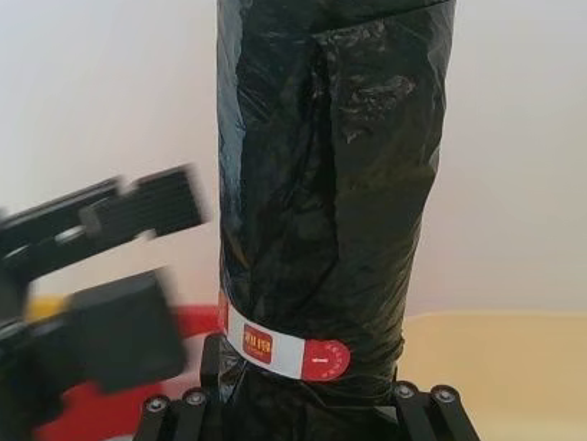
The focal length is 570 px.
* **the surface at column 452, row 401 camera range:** 14.5 cm
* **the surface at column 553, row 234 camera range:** 39.4 cm
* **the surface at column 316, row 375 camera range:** 11.7 cm
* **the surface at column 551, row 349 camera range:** 34.2 cm
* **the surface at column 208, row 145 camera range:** 45.4 cm
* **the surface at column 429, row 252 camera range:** 42.6 cm
